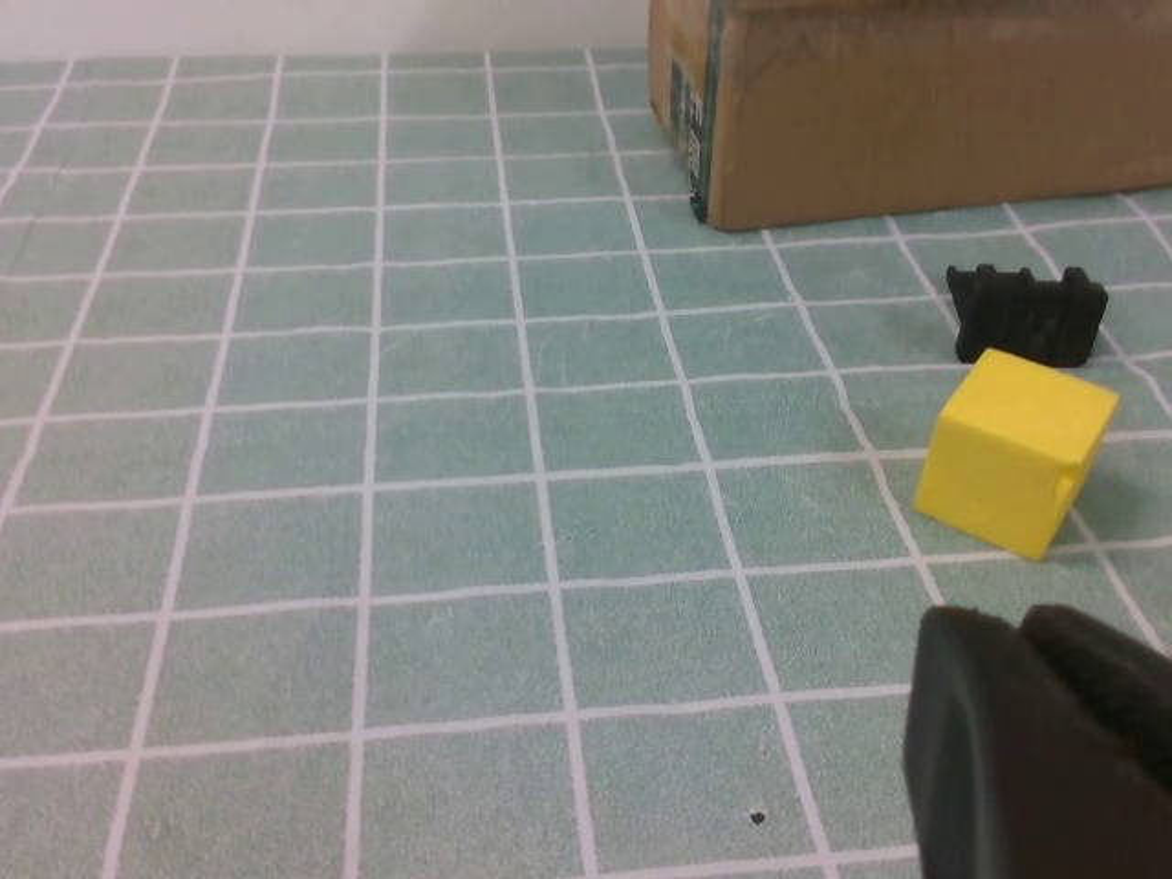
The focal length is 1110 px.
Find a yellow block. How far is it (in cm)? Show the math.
Pixel: (1019, 431)
Edge pixels: (976, 535), (1046, 368)
Size in the image = sqrt((1046 - 976)^2 + (535 - 368)^2) = 181 px
Real size: about 4.9 cm
Distance from the camera = focal length * real size / size in the image = 1110 * 4.9 / 181 = 30.0 cm
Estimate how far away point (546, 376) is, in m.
0.369
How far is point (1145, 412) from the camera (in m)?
0.356
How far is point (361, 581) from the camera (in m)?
0.301
